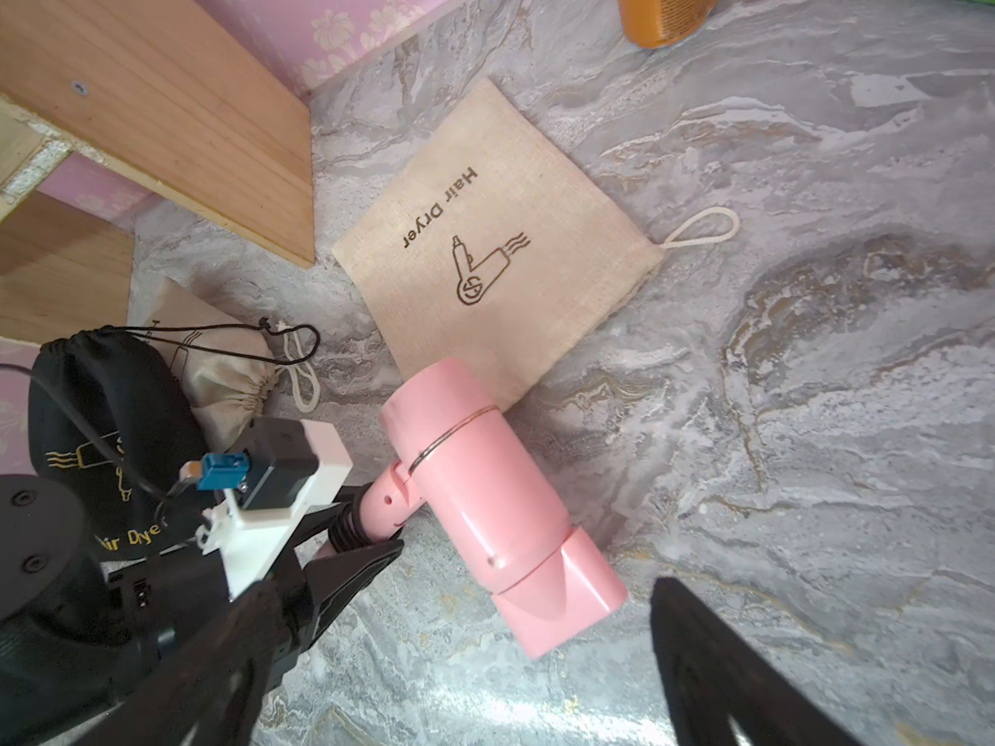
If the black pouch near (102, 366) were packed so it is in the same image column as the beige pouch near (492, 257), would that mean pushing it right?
yes

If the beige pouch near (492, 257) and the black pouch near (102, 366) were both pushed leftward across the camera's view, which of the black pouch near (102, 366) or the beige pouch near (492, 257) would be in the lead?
the black pouch

